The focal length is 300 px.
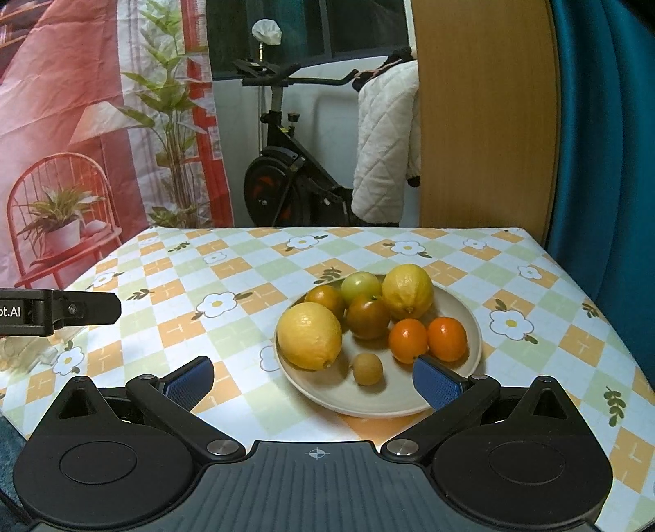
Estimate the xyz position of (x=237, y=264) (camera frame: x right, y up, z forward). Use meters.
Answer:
(-0.125, 0.036, 0.482)

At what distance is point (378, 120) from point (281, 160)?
2.107ft

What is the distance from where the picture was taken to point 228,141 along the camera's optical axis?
4.890ft

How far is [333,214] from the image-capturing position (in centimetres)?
124.0

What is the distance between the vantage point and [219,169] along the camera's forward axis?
117.6 centimetres

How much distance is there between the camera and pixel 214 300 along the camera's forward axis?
1.310 ft

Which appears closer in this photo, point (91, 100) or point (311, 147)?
point (91, 100)

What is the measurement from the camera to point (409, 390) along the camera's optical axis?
239mm

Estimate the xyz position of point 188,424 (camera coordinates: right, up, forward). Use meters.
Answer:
(-0.030, -0.033, 0.063)

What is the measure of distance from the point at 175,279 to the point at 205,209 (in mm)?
828

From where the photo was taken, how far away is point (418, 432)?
0.061m

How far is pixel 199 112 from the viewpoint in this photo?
1.013 metres

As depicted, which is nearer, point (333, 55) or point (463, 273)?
point (463, 273)

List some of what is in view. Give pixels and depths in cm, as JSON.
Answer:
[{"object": "cream plate", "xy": [399, 390], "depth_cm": 24.2}, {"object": "green tomato", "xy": [360, 287], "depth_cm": 31.6}, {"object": "small brown fruit", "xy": [368, 369], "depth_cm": 24.3}]

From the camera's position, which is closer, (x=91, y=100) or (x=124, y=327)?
(x=124, y=327)

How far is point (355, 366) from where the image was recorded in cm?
24.8

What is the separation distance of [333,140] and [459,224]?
996 millimetres

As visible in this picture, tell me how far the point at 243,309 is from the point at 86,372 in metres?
0.221
